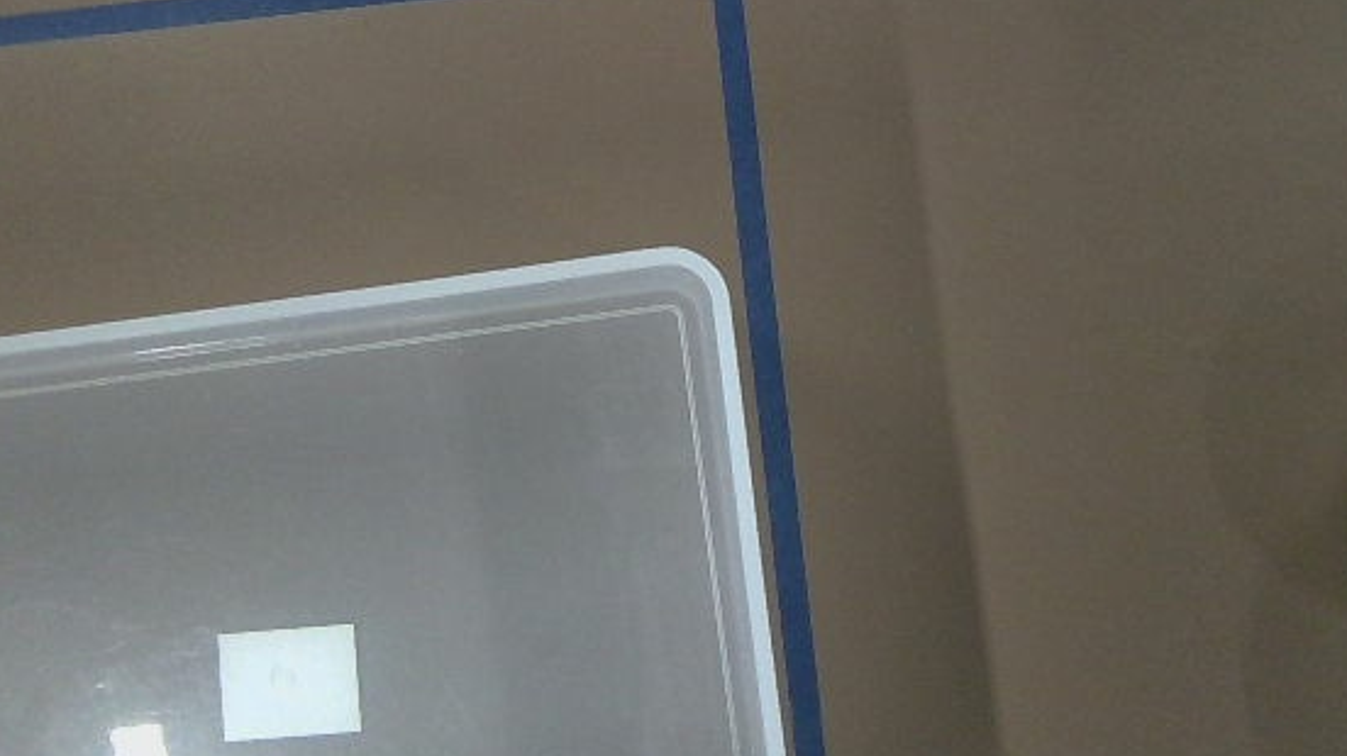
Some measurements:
Prompt: Guess how far the item seen at 291,681 is from the lens.
Response: 37.1 centimetres

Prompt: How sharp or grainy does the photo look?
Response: Slightly soft and grainy

Prompt: What would you say the width of the item seen at 291,681 is?
Response: 4.6 centimetres

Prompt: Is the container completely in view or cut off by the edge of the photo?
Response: It is cut off, with only one corner of it in view.

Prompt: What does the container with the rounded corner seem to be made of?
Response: Translucent plastic

